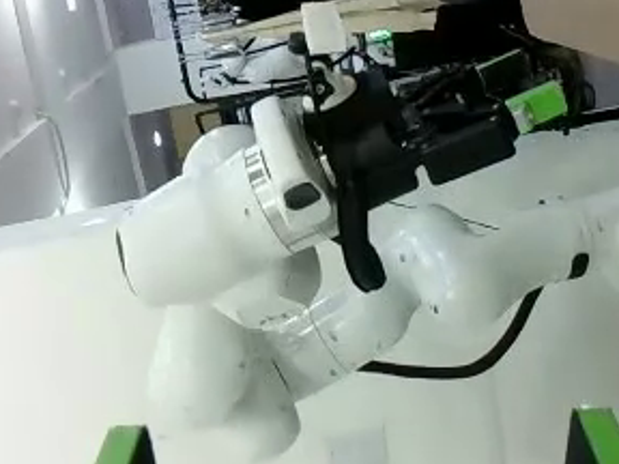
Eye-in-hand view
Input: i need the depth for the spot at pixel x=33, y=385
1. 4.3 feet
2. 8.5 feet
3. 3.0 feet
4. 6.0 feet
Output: 4.
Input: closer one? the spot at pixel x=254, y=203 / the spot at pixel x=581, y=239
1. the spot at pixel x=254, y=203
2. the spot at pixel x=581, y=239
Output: 1.
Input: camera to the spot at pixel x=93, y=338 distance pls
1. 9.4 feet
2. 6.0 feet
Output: 2.
